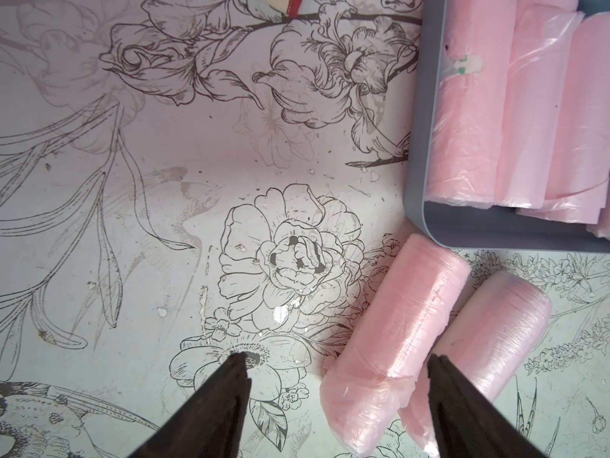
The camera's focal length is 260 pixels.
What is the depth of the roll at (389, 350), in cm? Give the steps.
True size: about 13.5 cm
Edge pixels: (337, 437), (450, 250)
Size in the image = sqrt((450 - 337)^2 + (437 - 250)^2) = 218 px
Distance from the camera = focal length * true size / size in the image = 260 * 13.5 / 218 = 16.1 cm
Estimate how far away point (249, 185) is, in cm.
17.7
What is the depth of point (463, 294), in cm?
22.7
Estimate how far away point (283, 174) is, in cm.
18.1
